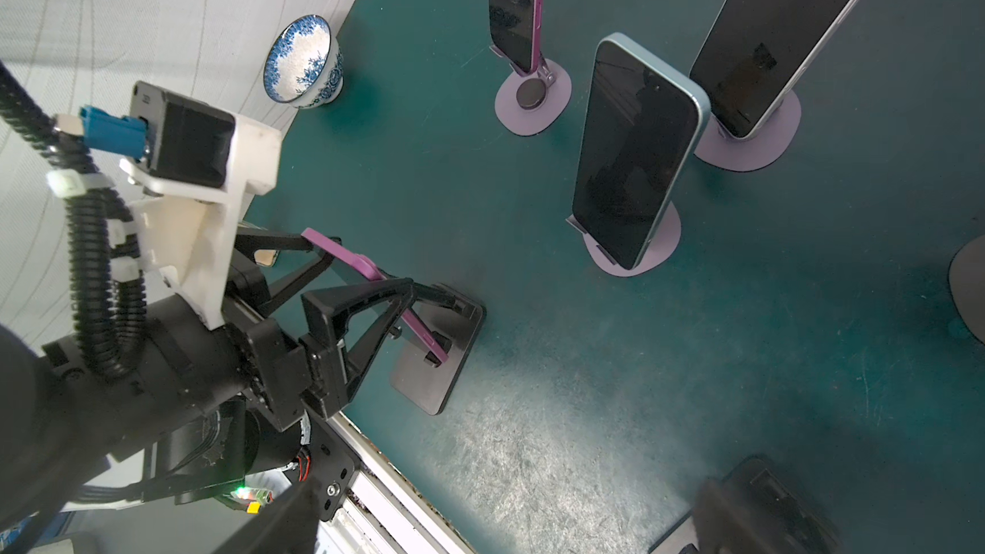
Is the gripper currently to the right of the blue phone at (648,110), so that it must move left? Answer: No
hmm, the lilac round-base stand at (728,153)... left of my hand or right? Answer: Right
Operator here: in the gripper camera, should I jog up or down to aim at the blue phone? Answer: Up
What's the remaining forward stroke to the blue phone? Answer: 15.9 centimetres
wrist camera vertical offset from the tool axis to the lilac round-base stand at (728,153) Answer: Up 3.4 centimetres
